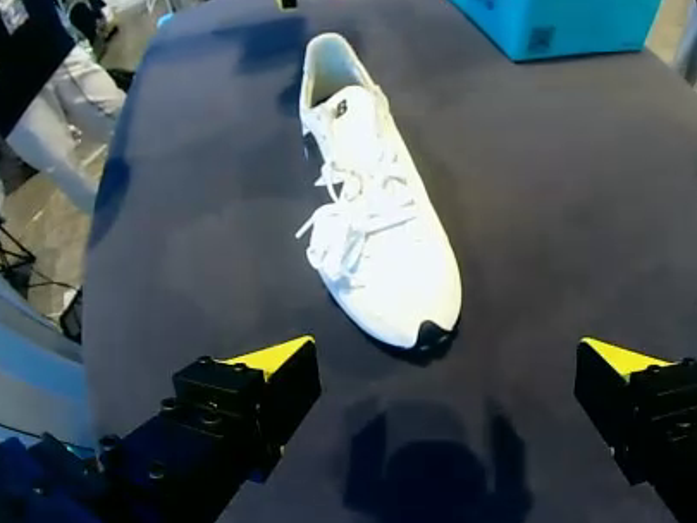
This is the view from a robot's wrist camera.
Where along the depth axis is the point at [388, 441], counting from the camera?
255 millimetres
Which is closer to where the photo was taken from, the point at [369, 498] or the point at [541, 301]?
the point at [369, 498]
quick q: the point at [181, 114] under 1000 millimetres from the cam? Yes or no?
yes
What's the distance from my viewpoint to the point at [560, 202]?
313 millimetres
